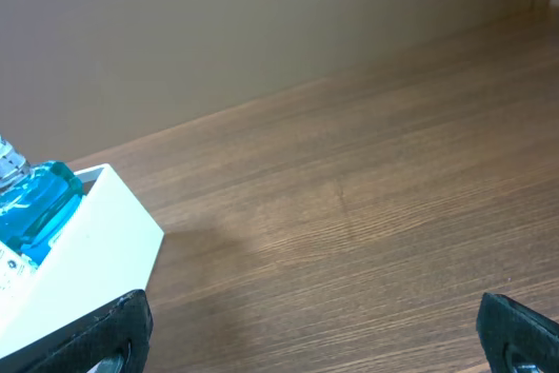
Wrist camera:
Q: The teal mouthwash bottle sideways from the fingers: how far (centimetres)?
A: 21.5 cm left
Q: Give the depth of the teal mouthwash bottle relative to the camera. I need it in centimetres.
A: 25.3 cm
